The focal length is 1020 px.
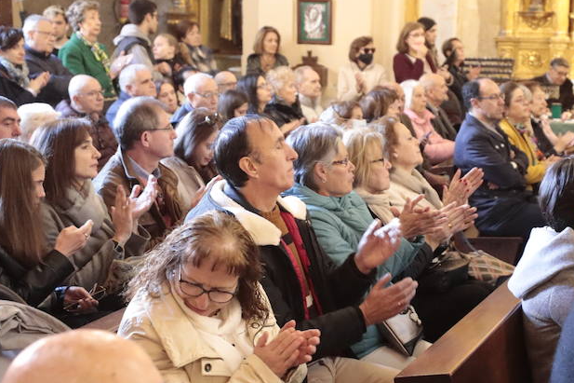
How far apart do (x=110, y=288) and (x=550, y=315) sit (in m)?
1.67

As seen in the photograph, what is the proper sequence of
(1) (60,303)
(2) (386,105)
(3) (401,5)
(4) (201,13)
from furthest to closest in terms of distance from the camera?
(4) (201,13)
(3) (401,5)
(2) (386,105)
(1) (60,303)

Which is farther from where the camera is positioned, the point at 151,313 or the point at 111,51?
the point at 111,51

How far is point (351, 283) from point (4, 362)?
4.17ft

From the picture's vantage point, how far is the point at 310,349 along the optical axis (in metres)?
2.69

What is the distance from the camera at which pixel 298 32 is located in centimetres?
991

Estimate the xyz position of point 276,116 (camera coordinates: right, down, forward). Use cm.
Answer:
(-7, -53, 724)

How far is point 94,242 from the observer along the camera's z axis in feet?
13.1

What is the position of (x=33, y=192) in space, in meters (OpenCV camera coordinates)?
(-0.87, 0.00, 3.64)

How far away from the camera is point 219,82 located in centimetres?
776

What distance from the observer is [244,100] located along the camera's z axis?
20.4ft

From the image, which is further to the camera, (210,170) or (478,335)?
(210,170)

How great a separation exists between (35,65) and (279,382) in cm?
494

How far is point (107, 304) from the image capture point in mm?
3898

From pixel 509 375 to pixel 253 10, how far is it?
24.4ft

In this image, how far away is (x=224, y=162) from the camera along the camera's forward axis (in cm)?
356

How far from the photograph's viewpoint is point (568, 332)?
255 cm

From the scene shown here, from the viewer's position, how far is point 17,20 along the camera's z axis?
13.2 m

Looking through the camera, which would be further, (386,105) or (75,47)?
(75,47)

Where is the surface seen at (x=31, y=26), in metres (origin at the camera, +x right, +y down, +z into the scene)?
(-1.70, -1.10, 7.09)

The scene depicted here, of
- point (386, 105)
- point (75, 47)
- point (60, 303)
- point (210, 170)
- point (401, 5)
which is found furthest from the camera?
point (401, 5)

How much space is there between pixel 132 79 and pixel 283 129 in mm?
1009

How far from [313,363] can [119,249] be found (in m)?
1.07
